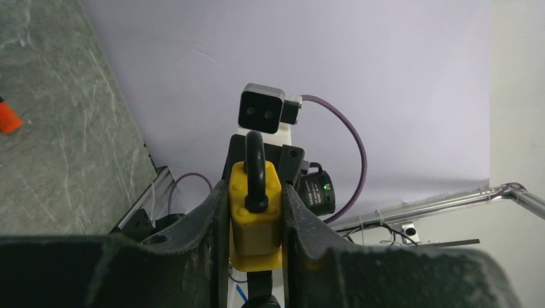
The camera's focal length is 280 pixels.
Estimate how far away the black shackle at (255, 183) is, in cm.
12.6
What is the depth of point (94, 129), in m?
0.506
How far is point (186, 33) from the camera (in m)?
0.631
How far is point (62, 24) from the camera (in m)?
0.491
